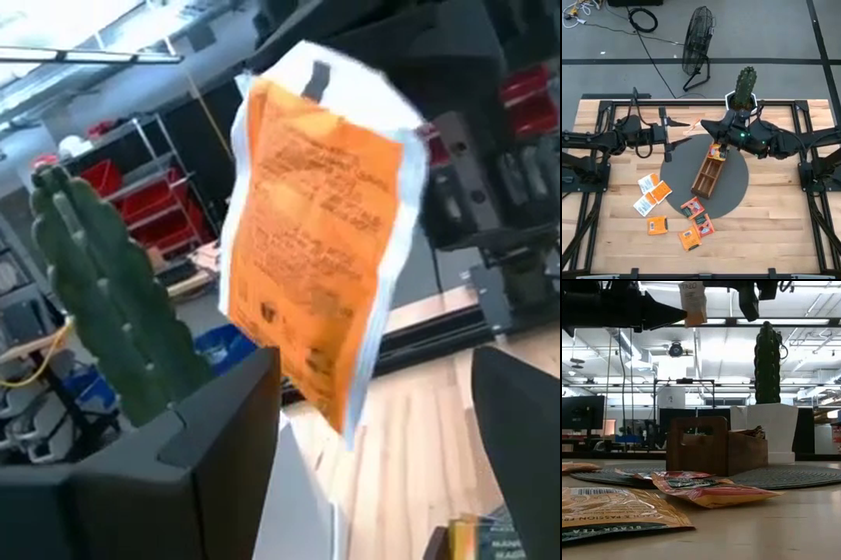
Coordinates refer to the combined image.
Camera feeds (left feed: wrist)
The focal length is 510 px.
What is the distance between the orange tea sachet at (316, 234) and the green cactus at (112, 304), measured point to point? -> 0.8 feet
Camera-wise, the orange tea sachet at (316, 234) or the green cactus at (112, 304), which is closer? -> the orange tea sachet
Please report the distance between the lens and the spot at (214, 154). -> 16.1 feet
What's the depth to the spot at (106, 306)? -> 1.1 feet
Which of these is closer to the viewer: the spot at (196, 80) or the spot at (80, 452)? -> the spot at (80, 452)
